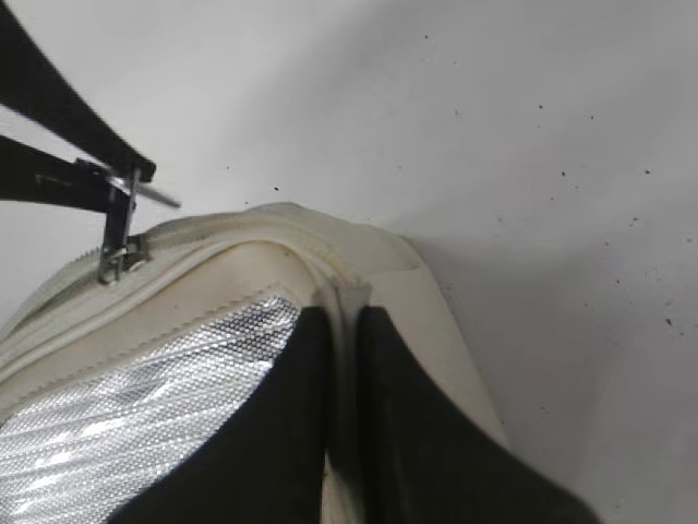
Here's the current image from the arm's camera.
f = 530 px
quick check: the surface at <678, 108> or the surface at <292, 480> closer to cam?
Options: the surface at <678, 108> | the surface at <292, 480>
the surface at <292, 480>

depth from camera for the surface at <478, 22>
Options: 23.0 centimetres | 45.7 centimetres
23.0 centimetres

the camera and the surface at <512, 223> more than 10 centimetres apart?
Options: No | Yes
Yes

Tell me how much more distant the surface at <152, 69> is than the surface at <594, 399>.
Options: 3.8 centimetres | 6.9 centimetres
6.9 centimetres

